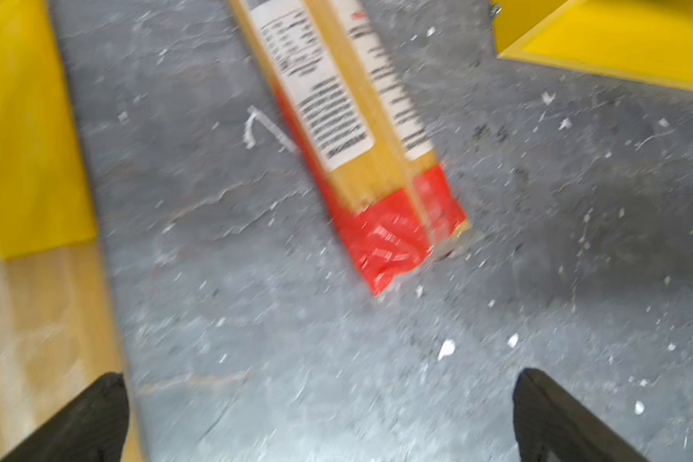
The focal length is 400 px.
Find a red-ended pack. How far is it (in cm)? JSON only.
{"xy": [399, 219], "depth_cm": 24.3}
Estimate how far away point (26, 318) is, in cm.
18.3
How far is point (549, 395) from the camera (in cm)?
8.2
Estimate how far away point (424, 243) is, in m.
0.25
